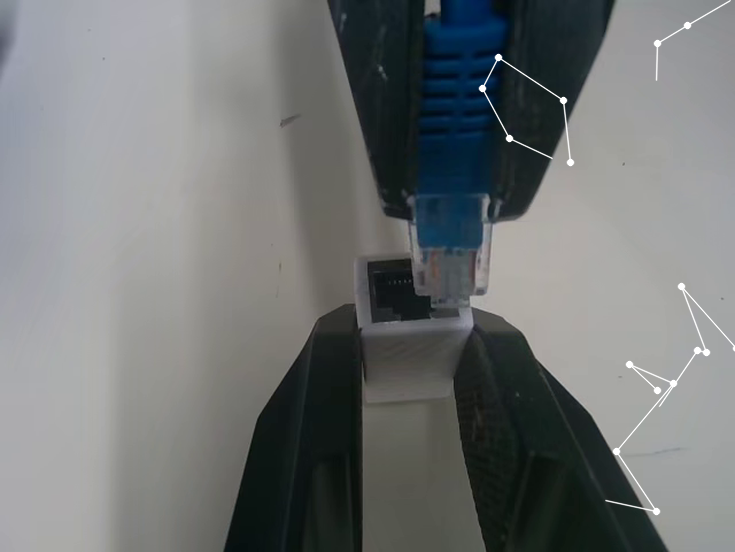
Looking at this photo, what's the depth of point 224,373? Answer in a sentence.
The range from the camera to point 224,373 is 11.3cm.
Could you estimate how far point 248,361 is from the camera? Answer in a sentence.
From the lens, point 248,361 is about 11.4cm away.
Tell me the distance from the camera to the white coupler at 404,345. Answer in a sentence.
The camera sees the white coupler at 404,345 at a depth of 8.3cm.
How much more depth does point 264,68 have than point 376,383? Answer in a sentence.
The extra depth of point 264,68 over point 376,383 is 5.8cm.
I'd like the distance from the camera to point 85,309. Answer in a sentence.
From where the picture was taken, point 85,309 is about 12.0cm away.
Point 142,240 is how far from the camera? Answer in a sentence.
The distance between the camera and point 142,240 comes out to 12.8cm.
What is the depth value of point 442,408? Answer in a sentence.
Seen from the camera, point 442,408 lies at a depth of 9.7cm.
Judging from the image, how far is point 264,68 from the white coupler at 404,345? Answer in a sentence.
Measured in 3D, the distance from point 264,68 to the white coupler at 404,345 is 11.5cm.
